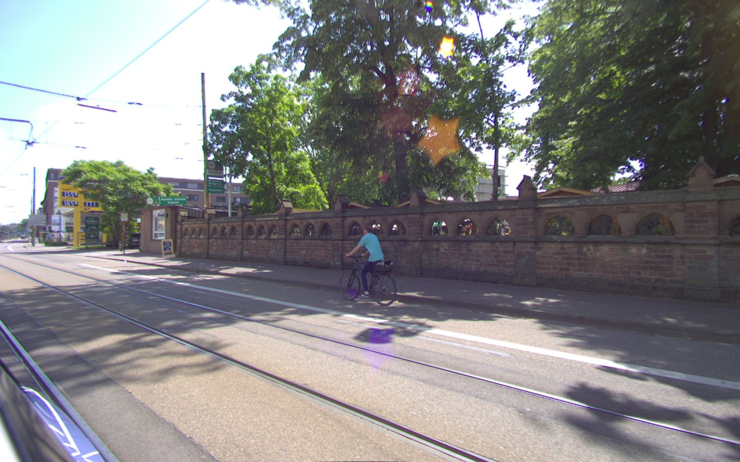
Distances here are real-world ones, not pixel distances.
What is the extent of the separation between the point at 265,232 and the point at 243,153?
436 centimetres

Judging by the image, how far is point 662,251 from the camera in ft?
26.9

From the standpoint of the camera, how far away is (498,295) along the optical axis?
8993 mm

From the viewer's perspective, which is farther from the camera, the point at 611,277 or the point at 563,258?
the point at 563,258

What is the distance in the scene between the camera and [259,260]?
18049 mm

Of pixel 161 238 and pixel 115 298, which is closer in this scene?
pixel 115 298

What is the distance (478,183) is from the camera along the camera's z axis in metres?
19.7

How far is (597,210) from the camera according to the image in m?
9.02

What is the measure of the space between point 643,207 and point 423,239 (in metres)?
5.72

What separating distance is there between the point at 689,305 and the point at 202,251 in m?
20.9

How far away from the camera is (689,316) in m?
6.65

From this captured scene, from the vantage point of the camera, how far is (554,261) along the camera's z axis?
378 inches

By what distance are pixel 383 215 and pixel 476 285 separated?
4.16 metres

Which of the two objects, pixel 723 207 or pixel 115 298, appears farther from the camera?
pixel 115 298

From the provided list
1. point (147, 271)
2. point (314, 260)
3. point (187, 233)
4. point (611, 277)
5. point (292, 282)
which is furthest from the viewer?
point (187, 233)

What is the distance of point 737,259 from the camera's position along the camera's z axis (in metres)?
7.46

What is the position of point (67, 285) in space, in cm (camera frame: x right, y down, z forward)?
(-902, 164, 1168)

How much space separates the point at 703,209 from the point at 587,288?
268 centimetres

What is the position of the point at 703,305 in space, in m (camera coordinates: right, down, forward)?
(6.50, 1.41, 7.37)

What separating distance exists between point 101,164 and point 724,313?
44.8m

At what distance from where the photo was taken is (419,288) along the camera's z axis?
10.5m

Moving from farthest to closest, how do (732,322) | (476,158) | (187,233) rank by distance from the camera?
(187,233) > (476,158) > (732,322)

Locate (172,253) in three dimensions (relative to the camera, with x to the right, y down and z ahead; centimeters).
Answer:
(-1211, 148, 2423)
